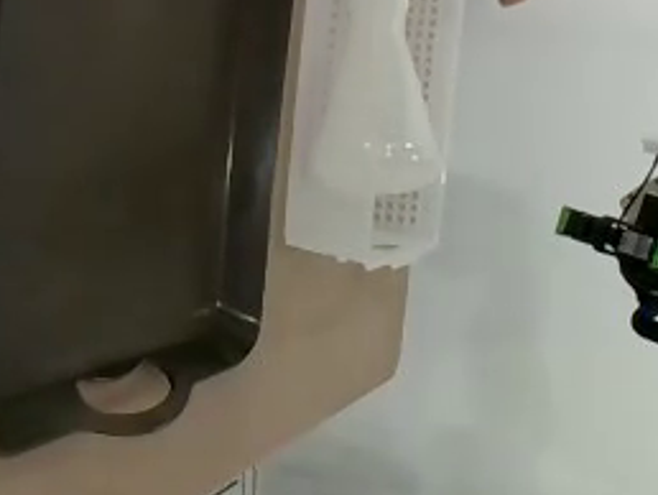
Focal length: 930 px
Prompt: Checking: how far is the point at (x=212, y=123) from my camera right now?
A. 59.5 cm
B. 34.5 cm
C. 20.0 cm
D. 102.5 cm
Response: A.

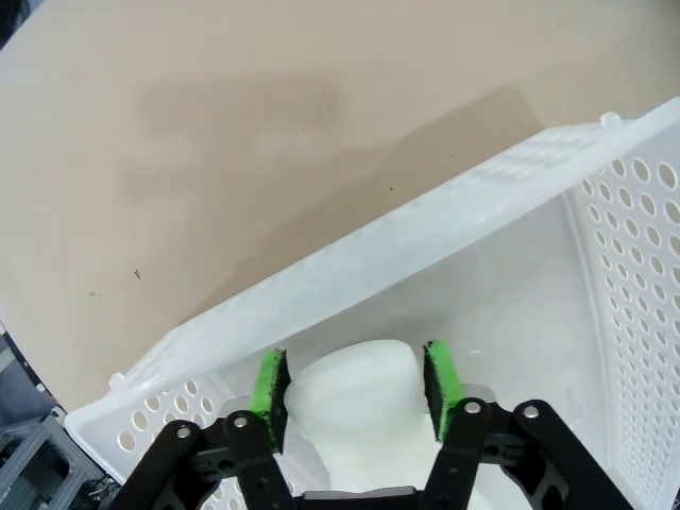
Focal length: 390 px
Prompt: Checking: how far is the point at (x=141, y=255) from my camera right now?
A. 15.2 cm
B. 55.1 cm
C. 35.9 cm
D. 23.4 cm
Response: A.

